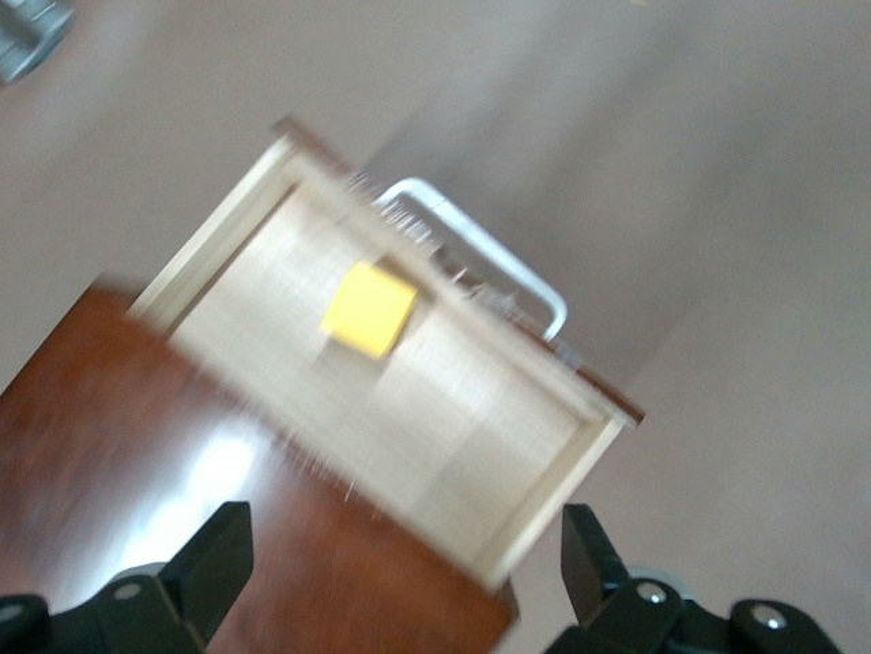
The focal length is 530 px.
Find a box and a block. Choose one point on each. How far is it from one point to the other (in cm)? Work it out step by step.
Box: at (163, 476), depth ≈ 32.7 cm
Block: at (370, 311), depth ≈ 41.3 cm
Gap in the image plane ≈ 15.9 cm
Depth gap = 41.3 - 32.7 = 8.6 cm
Distance = sqrt(gap in the image plane^2 + depth gap^2) = sqrt(15.9^2 + 8.6^2) = 18.1 cm
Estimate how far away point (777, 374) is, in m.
0.54
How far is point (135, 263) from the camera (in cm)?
53.7
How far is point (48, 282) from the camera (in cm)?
53.5
